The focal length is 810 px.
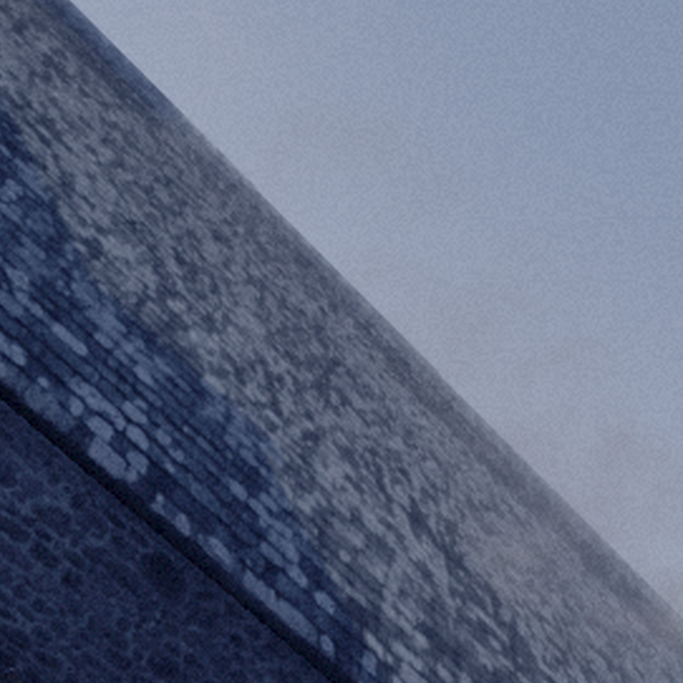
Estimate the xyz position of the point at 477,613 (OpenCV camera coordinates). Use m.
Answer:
(2.07, 4.39, 13.68)

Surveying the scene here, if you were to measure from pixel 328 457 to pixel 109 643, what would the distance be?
4.75 meters

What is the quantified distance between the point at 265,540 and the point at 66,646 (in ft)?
9.14

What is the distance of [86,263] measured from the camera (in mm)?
10653

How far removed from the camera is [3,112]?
36.4ft

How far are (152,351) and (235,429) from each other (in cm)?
161

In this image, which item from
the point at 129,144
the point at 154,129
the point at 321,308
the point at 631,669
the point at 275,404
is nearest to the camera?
the point at 275,404

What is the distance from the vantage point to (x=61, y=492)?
8755 mm

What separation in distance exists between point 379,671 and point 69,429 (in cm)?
517

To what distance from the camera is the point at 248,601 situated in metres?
9.56

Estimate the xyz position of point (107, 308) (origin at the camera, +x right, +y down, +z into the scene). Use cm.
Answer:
(-318, -44, 1045)

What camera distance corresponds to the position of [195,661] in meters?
9.45

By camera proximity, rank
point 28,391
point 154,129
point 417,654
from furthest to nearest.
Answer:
point 154,129 → point 417,654 → point 28,391

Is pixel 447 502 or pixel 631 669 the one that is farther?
pixel 631 669

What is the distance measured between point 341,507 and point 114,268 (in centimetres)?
486

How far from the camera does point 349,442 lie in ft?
44.6

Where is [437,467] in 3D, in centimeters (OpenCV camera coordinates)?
(169, 240, 1599)

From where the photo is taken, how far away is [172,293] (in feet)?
39.0

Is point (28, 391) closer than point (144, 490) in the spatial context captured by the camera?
Yes

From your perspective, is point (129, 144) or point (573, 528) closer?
point (129, 144)

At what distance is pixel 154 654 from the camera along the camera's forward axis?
9232mm

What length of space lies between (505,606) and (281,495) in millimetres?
5612

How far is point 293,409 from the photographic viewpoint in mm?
12719
